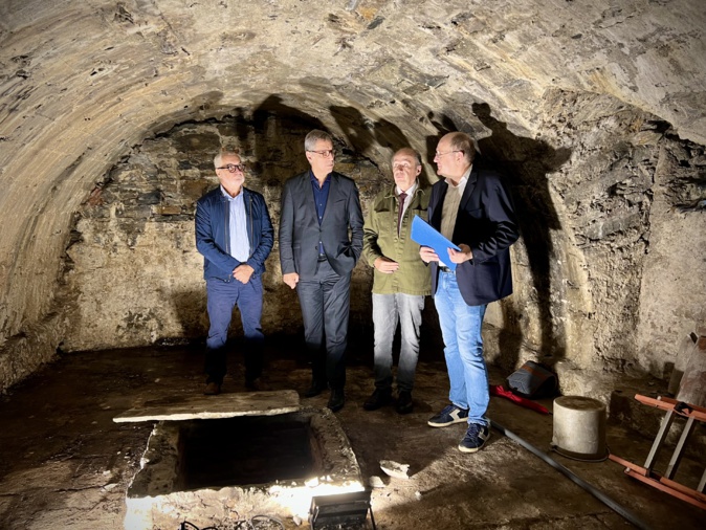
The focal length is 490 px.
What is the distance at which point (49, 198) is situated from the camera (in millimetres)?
3945

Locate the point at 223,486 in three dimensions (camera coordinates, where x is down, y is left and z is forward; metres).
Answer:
(0.96, 0.56, 2.11)

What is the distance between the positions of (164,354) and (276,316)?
119 centimetres

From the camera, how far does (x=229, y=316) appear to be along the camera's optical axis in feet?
11.7

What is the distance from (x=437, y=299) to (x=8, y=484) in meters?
2.47

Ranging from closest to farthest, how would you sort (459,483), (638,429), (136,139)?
(459,483) → (638,429) → (136,139)

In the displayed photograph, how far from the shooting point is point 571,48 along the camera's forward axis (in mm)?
2369

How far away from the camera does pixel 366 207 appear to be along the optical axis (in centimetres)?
546

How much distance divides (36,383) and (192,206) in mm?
2122

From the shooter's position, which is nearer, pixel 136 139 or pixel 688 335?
pixel 688 335

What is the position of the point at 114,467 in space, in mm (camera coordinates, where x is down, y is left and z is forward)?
(1096, 1288, 2646)

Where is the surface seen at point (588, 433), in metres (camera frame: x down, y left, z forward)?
(0.88, -1.23, 2.56)

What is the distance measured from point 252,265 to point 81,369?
2117mm

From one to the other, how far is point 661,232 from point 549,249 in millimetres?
718

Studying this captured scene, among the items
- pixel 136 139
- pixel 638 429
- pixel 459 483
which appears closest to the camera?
pixel 459 483

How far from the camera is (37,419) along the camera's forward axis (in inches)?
129

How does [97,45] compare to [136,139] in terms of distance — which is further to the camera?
[136,139]

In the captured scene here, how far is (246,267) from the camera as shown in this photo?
3.42 metres

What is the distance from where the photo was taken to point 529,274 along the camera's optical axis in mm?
3725

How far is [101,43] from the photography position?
8.36 feet

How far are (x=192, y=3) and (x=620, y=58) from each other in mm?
2100

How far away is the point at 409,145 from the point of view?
446 centimetres
